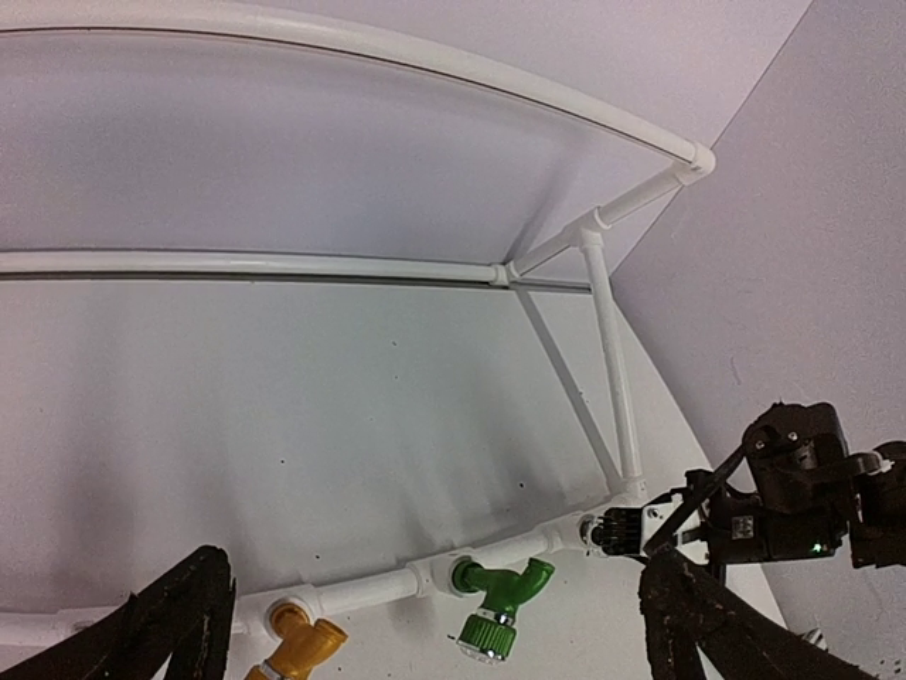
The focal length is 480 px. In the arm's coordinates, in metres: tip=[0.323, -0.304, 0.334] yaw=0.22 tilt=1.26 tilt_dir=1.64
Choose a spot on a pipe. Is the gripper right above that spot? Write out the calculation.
Pipe: at (205, 20)
Where the gripper would land: (287, 650)
Offset right in the image: about -0.153 m
Offset up in the image: about 0.242 m
Image right, in the arm's axes = (cos(yaw), sin(yaw)) = (cos(0.22), sin(0.22)) = (0.976, 0.218)
Image up, in the arm's axes = (-sin(yaw), cos(yaw)) = (-0.218, 0.976)
Move = offset right * image right + offset up * image up = -0.153 * (0.976, 0.218) + 0.242 * (-0.218, 0.976) = (-0.202, 0.203) m
Target = tip + move = (0.323, -0.304) + (-0.202, 0.203) = (0.121, -0.101) m
Distance to move = sqrt((-0.202)^2 + 0.203^2) = 0.286 m
Lined up (within 0.02 m)? 0.286 >= 0.02, so no
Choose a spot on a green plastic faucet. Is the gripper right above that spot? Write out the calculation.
Green plastic faucet: at (489, 631)
Where the gripper would land: (287, 650)
Offset right in the image: about 0.135 m
Offset up in the image: about 0.026 m
Image right, in the arm's axes = (cos(yaw), sin(yaw)) = (cos(0.22), sin(0.22)) = (0.976, 0.218)
Image up, in the arm's axes = (-sin(yaw), cos(yaw)) = (-0.218, 0.976)
Move = offset right * image right + offset up * image up = 0.135 * (0.976, 0.218) + 0.026 * (-0.218, 0.976) = (0.126, 0.055) m
Target = tip + move = (0.323, -0.304) + (0.126, 0.055) = (0.449, -0.249) m
Distance to move = sqrt(0.126^2 + 0.055^2) = 0.137 m
Lined up (within 0.02 m)? 0.137 >= 0.02, so no
